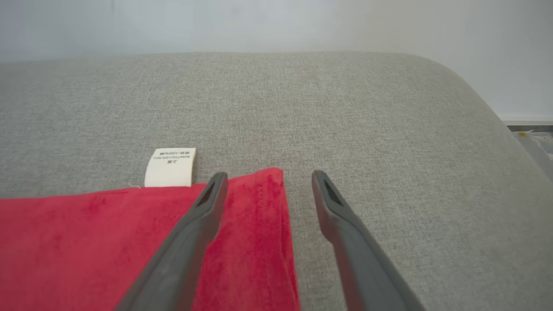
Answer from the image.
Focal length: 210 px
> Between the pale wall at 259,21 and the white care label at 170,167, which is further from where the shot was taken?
the pale wall
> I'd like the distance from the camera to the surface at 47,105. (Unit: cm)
16.8 centimetres
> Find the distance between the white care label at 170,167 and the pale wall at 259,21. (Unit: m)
0.308 metres
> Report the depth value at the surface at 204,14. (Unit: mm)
323 millimetres
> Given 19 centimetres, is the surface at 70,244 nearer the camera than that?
yep
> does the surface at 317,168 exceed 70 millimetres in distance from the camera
yep
